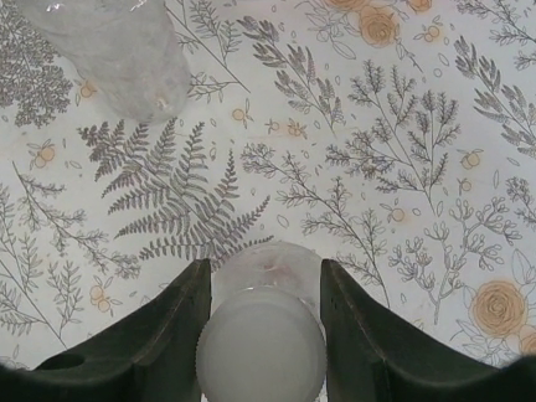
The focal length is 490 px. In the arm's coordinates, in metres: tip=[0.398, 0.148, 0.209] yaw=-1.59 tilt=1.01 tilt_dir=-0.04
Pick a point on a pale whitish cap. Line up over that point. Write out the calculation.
Pale whitish cap: at (261, 355)
Where the gripper would land: (266, 271)
Error right in the image ~ -0.002 m
Error up in the image ~ -0.020 m
Image right, in the arm's axes = (cos(yaw), sin(yaw)) = (cos(-1.59), sin(-1.59)) = (-0.019, -1.000)
Image up, in the arm's axes = (-sin(yaw), cos(yaw)) = (1.000, -0.019)
Move = error right * image right + error up * image up = -0.002 * (-0.019, -1.000) + (-0.020) * (1.000, -0.019) = (-0.020, 0.002) m
Target = tip + move = (0.398, 0.148) + (-0.020, 0.002) = (0.378, 0.150) m
Distance to move = sqrt((-0.020)**2 + 0.002**2) = 0.02010 m
Already lined up (within 0.02 m)? 0.02010 >= 0.02, so no
